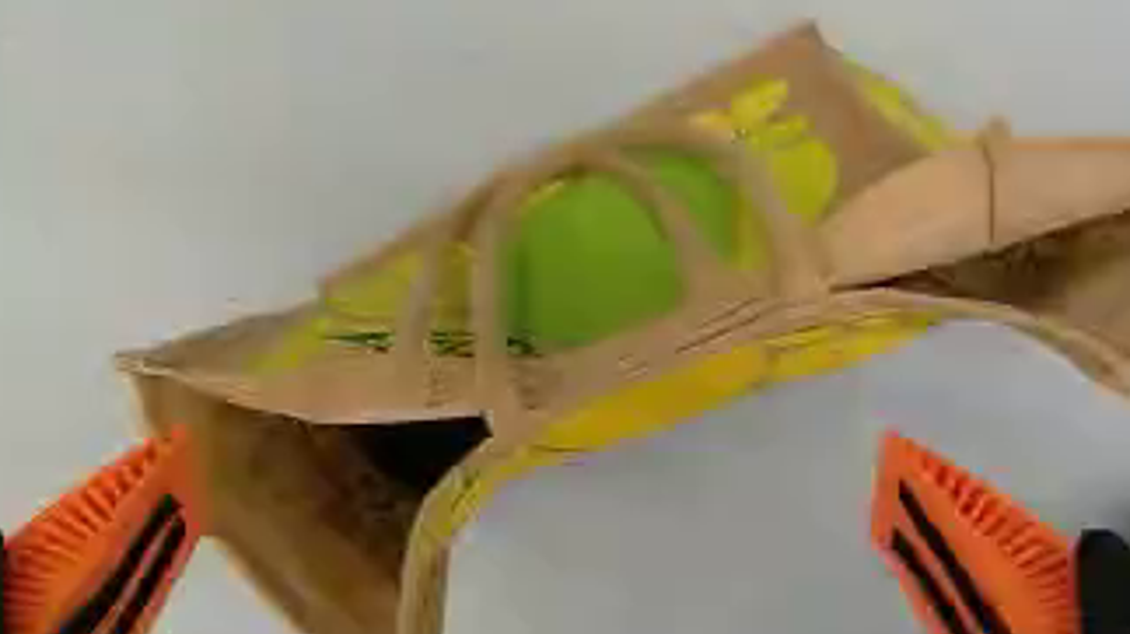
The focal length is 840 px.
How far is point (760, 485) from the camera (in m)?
0.660
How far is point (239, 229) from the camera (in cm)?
66.0
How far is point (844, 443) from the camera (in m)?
0.640
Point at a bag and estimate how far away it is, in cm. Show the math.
Position in the image: (767, 225)
Edge pixels: (225, 543), (1118, 140)
Size in pixels = sqrt((1118 - 225)^2 + (543 - 140)^2) = 980 px
True size: about 39.4 cm
Depth = focal length * true size / size in pixels = 840 * 39.4 / 980 = 33.8 cm
